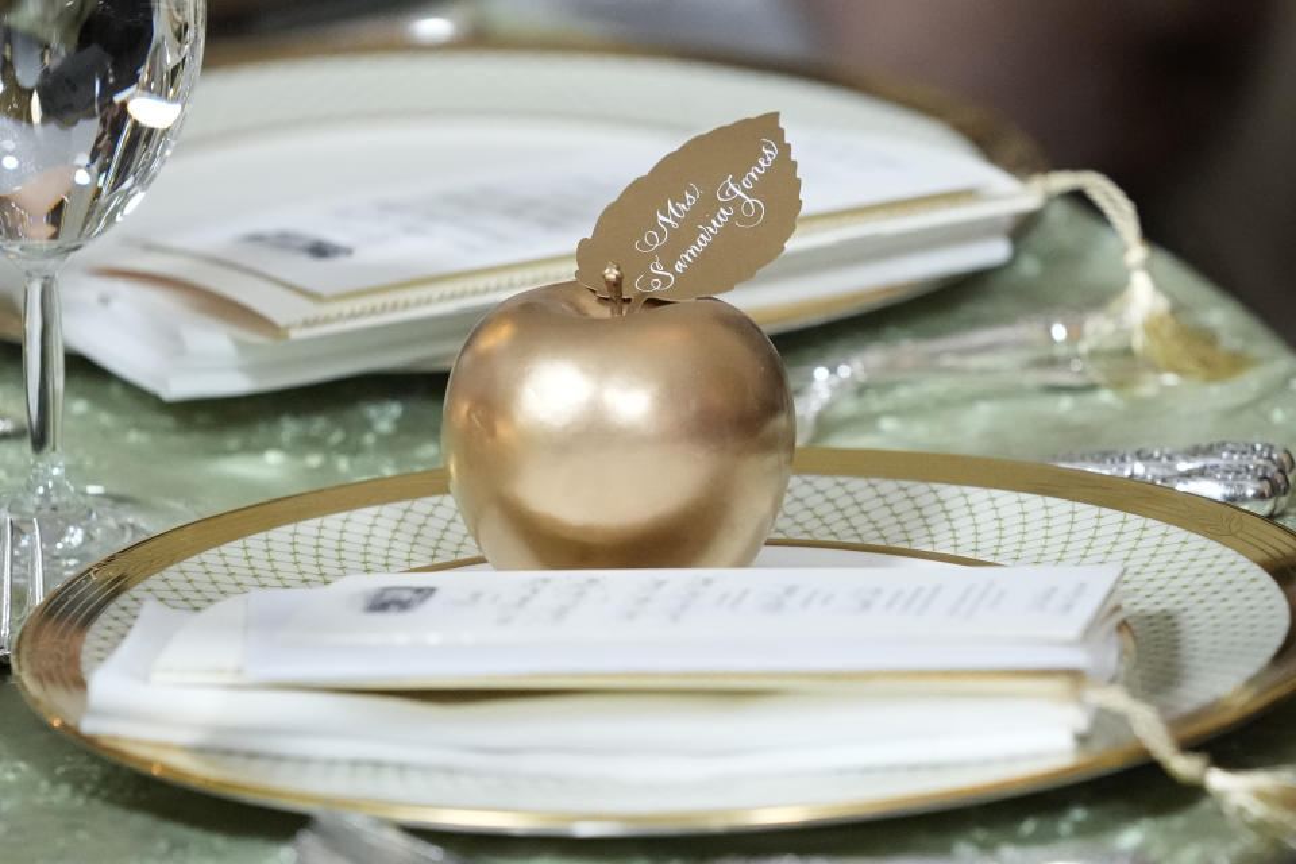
Along its longest axis, the menu card at column 662, row 678 measures 8 inches.
Along its longest axis, the white folded napkin at column 573, row 722 measures 8 inches.
Width-wise, the golden apple at column 617, row 434 comes in at 3 inches.
Looking at the white folded napkin at column 573, row 722 and the gold leaf place card at column 698, row 218, what sits nearer the lens is the white folded napkin.
The distance from the camera to the golden apple at column 617, row 434 is 23 inches.
